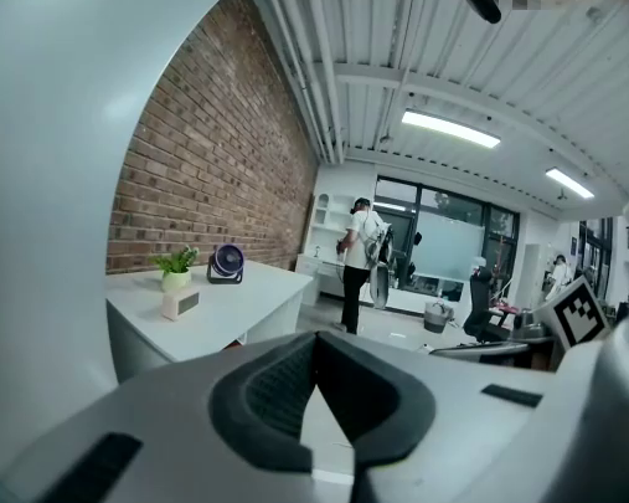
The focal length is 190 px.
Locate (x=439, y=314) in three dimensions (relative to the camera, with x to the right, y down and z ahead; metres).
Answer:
(1.887, 0.972, 2.471)

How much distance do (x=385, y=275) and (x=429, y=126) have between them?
170.2 centimetres

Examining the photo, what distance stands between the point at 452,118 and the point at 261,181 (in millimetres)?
2431

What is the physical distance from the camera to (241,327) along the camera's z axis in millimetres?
524

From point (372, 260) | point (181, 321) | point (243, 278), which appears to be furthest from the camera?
point (372, 260)

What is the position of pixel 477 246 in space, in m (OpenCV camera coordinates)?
(3.300, -0.070, 3.121)

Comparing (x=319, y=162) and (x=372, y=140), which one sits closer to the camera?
(x=372, y=140)

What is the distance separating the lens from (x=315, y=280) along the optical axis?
9.235 feet

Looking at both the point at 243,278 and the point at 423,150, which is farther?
the point at 423,150

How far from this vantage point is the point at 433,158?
2.784m

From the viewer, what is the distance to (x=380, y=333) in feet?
7.486

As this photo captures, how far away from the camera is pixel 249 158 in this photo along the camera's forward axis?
127.4 cm

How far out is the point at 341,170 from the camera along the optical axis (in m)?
3.221

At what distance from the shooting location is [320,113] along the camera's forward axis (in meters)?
1.836

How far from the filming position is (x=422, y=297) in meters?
3.209

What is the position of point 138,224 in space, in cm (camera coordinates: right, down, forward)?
(-73.6, -10.7, 60.6)

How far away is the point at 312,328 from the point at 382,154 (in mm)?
3086

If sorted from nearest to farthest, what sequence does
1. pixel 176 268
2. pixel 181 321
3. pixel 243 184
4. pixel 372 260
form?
pixel 181 321, pixel 176 268, pixel 243 184, pixel 372 260

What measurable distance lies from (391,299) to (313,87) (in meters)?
3.403

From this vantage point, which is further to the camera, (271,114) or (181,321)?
(271,114)

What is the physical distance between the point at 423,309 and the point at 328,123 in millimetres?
3494

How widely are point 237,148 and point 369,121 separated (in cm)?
214.5

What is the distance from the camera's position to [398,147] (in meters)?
2.777
